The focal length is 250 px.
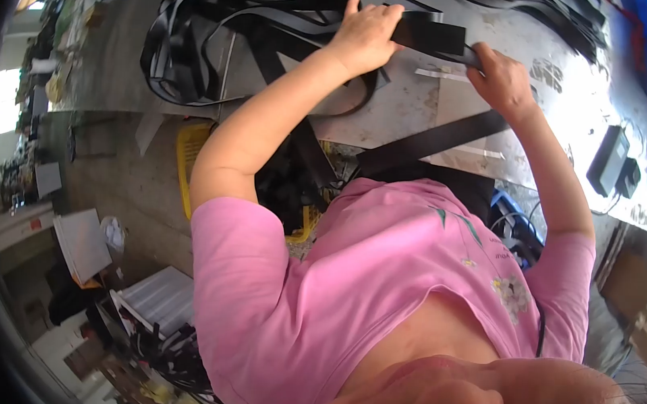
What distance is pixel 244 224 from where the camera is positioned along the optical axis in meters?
0.221

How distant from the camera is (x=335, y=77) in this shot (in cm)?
26.0

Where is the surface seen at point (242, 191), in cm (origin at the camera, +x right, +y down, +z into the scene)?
(-8.8, -1.0, 25.8)

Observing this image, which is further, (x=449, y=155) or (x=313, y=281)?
(x=449, y=155)

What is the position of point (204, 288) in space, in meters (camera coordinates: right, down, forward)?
(-0.099, 0.072, 0.179)

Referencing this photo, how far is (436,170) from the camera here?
44.2cm

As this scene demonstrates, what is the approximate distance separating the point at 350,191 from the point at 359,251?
0.862ft

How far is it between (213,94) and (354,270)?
1.459 ft

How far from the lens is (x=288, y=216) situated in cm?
93.7

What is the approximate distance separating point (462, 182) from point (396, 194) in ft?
0.630

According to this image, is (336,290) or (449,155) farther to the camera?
(449,155)

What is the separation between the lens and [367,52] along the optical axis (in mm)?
248

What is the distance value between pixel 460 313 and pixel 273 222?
0.206m

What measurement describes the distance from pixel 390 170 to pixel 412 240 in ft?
0.740

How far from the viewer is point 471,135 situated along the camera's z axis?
0.422 m

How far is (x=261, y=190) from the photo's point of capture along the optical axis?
35.92 inches

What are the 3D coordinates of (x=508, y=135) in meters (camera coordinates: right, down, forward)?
(0.318, -0.111, 0.326)

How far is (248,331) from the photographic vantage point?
152 millimetres

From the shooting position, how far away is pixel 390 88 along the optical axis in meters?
0.362

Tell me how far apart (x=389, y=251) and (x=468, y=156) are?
245 mm
